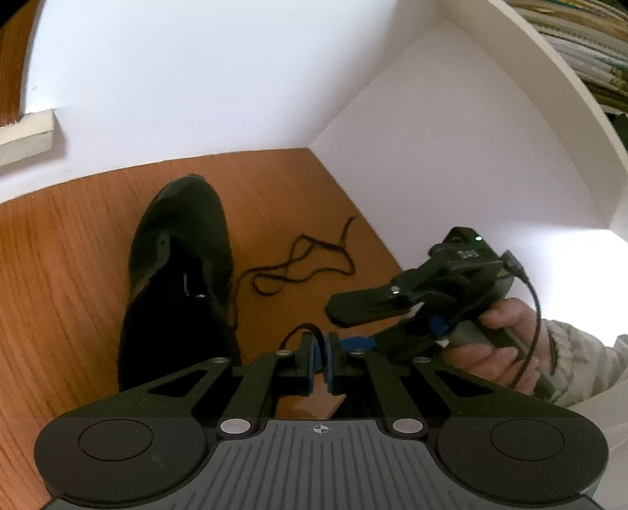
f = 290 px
1. What's the distance to the black shoe @ (184, 251) from the camera position?
Approx. 24.1 centimetres.
2. Roughly how far is the spot at (269, 364) from the wooden tabletop @ (78, 243) in the actual scene?
Approx. 28.4 centimetres.
3. Is the wooden tabletop @ (78, 243) further back in the scene than the spot at (119, 170)? Return a boolean.
False
4. What's the depth of the spot at (281, 115) in this frame?
Approx. 46.3 centimetres.
5. Out of the spot at (269, 364) and the spot at (311, 37), which is closer in?
The spot at (269, 364).
